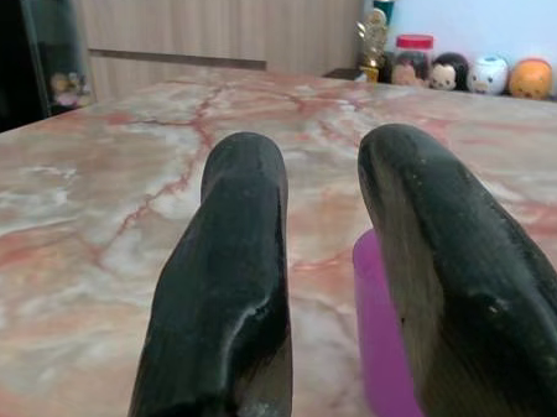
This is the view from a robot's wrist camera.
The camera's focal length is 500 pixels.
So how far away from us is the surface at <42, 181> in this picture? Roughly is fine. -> 50 centimeters
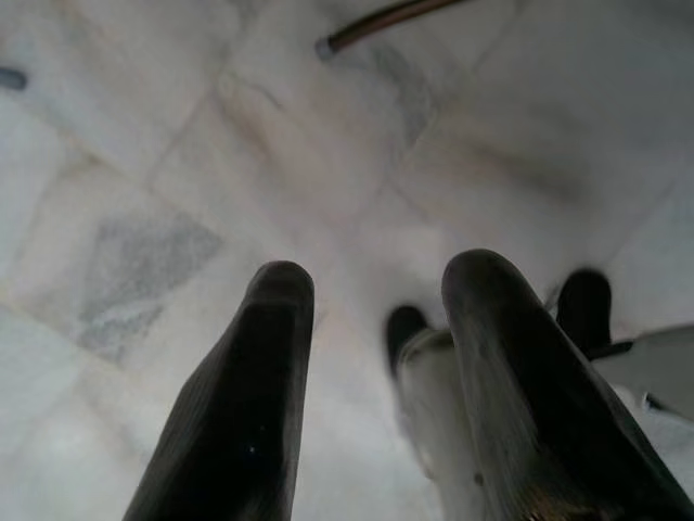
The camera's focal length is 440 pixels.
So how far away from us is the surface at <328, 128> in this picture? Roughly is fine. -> 63 centimeters
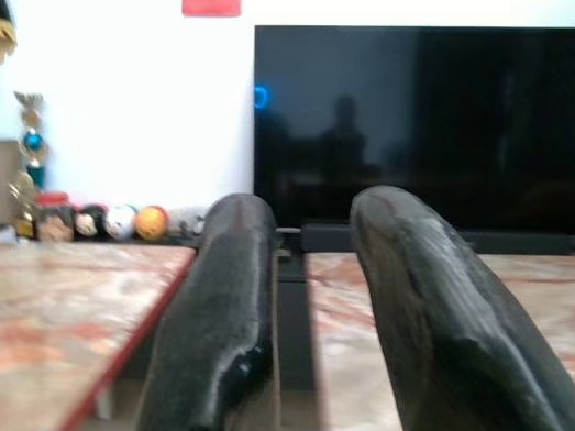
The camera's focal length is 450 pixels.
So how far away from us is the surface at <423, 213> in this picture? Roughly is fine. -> 8 centimeters
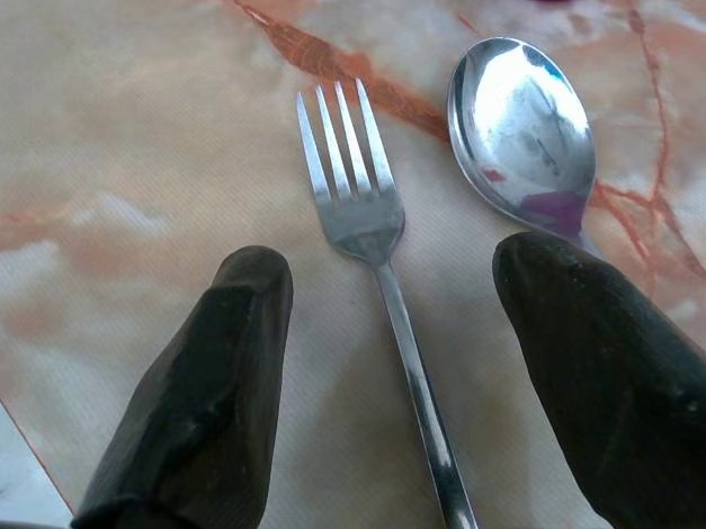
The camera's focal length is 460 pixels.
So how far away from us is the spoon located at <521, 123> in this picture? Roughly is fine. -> 13 centimeters
